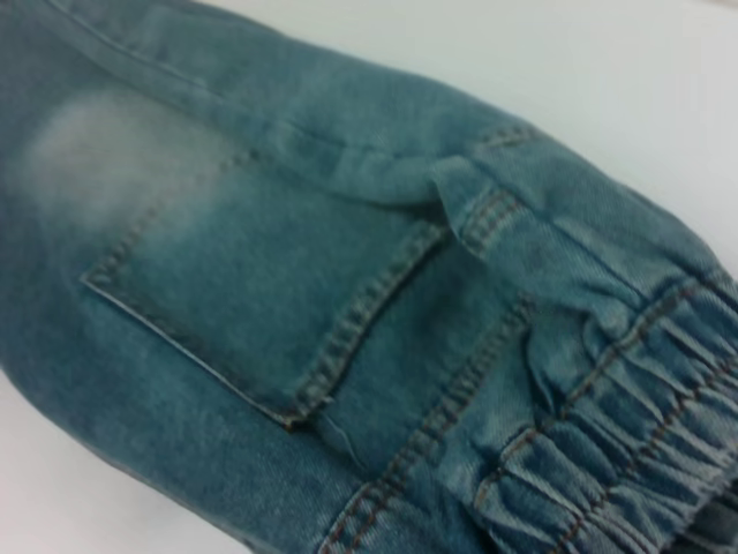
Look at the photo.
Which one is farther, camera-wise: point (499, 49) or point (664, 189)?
Point (499, 49)
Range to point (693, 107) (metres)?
0.293 m
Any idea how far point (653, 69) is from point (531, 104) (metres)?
0.053 m
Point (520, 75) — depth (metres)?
0.325 m
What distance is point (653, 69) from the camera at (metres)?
0.308 m
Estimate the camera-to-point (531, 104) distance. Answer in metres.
0.316 m
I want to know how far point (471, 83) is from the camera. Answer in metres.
0.332 m
